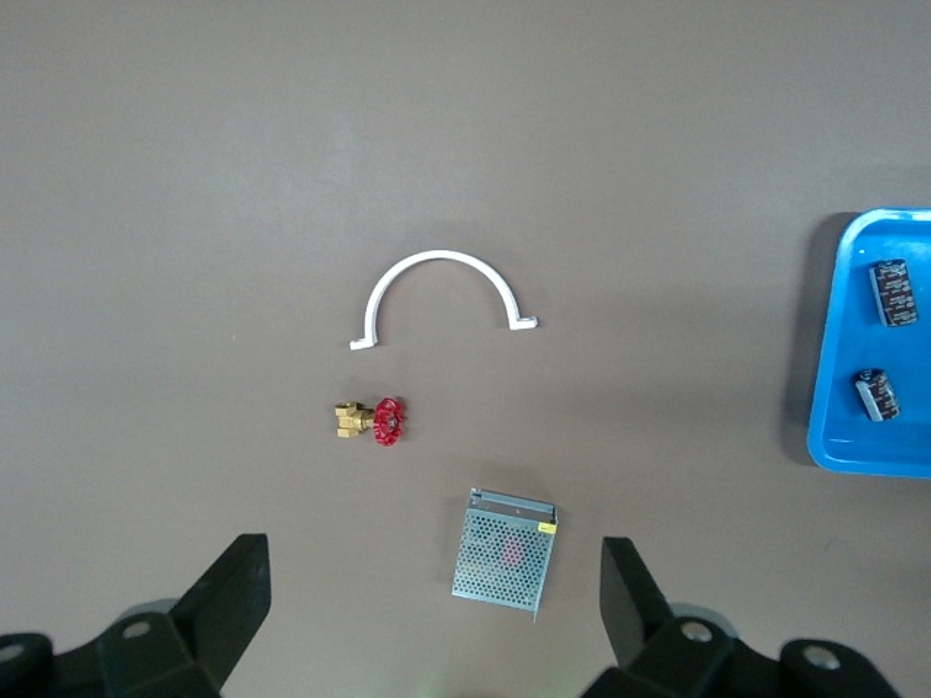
Query: how far the white half-round clamp at (518, 323) from gripper fingers
a: 5.2 inches b: 30.5 inches c: 16.9 inches d: 9.4 inches
Result: c: 16.9 inches
